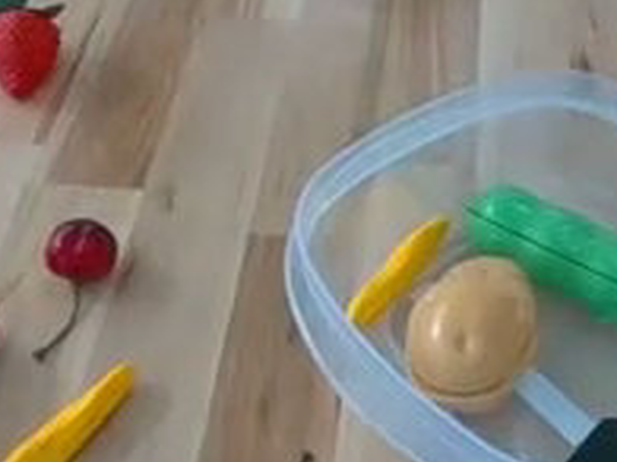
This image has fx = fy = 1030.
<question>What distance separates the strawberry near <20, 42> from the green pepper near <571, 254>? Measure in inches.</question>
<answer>9.7 inches</answer>
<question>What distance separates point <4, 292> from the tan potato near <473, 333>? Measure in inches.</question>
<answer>6.9 inches</answer>
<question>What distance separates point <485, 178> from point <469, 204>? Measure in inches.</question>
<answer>1.8 inches</answer>
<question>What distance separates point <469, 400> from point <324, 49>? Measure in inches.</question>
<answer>8.5 inches</answer>
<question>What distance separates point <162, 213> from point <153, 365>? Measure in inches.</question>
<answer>2.9 inches</answer>
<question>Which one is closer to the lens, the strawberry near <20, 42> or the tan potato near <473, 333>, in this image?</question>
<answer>the tan potato</answer>
